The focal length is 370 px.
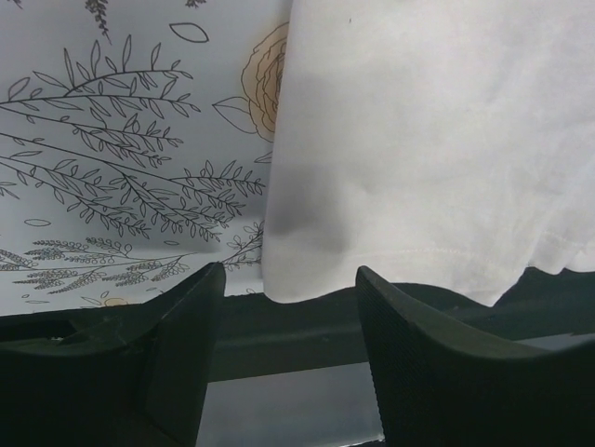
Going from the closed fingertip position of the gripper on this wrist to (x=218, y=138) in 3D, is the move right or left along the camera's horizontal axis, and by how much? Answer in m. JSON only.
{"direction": "left", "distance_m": 0.021}

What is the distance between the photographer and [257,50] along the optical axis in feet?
0.32

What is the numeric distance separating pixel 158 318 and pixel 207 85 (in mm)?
64

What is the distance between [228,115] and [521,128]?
0.11 metres

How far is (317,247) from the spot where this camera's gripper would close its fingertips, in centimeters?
2.2

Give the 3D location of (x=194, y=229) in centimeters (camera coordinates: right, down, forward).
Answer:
(-3.8, 0.1, 14.6)

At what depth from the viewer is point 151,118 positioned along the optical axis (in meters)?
0.11

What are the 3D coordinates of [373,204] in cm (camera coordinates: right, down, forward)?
(3.4, -0.9, 15.1)

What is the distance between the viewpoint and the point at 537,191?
0.16m

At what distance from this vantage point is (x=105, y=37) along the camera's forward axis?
88 millimetres

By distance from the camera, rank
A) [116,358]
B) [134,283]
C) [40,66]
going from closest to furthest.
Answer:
[116,358]
[40,66]
[134,283]

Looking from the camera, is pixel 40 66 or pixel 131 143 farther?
pixel 131 143

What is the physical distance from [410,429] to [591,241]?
17.4 centimetres

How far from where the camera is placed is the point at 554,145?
14.2 centimetres

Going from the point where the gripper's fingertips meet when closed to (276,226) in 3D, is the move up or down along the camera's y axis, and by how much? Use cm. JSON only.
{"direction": "up", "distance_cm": 1.8}

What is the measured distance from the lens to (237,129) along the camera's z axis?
11.4cm

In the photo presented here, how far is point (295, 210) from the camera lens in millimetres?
147

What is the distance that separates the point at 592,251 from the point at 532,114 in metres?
0.12

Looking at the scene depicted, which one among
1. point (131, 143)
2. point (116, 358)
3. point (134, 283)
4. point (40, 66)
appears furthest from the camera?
point (134, 283)

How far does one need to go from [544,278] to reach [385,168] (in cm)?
17.1

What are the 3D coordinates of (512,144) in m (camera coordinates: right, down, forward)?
(0.085, -0.031, 0.138)

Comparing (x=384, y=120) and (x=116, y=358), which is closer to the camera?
(x=116, y=358)

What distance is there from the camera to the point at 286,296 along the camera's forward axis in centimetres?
17.7

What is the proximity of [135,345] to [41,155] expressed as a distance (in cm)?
7.7

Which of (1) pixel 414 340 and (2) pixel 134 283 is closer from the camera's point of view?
(1) pixel 414 340

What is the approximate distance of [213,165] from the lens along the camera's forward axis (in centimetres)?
12.3

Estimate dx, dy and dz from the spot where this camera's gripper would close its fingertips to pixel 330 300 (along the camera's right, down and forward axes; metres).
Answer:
(0.025, 0.024, 0.061)
